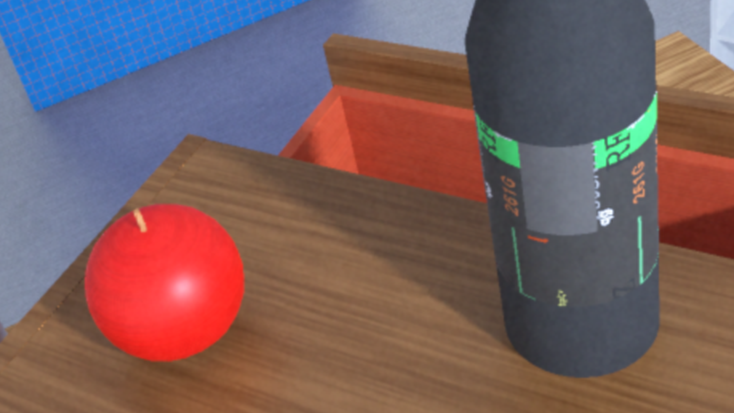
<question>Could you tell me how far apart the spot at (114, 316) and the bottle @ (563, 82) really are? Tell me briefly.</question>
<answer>roughly 20.3 centimetres</answer>
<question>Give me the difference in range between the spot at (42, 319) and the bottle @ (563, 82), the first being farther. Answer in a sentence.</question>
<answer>That's about 16.4 centimetres.</answer>
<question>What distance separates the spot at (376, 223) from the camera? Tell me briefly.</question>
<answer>About 52.3 centimetres from the camera.</answer>
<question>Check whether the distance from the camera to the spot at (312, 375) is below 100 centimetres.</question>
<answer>yes</answer>
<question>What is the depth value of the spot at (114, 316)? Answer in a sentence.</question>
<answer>The spot at (114, 316) sits about 44.9 centimetres away.</answer>
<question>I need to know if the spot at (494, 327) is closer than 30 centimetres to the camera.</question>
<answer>no</answer>
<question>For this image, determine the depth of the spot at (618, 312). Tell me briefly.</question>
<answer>Estimated at 42.1 centimetres.</answer>
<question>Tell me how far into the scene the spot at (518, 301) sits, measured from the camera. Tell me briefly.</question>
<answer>43.0 centimetres from the camera.</answer>
